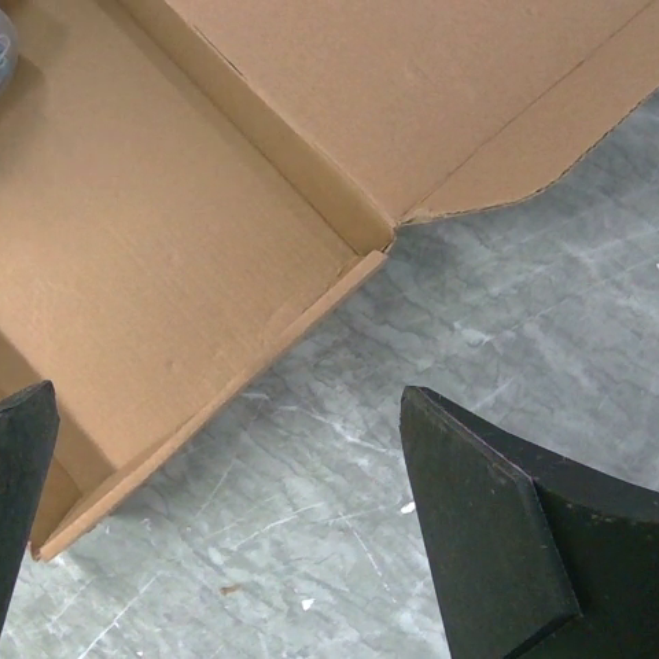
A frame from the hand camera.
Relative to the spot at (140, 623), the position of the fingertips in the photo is higher.
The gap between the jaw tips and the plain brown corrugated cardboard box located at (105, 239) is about 17.3 centimeters.
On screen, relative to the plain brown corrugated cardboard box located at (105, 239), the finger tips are lower.
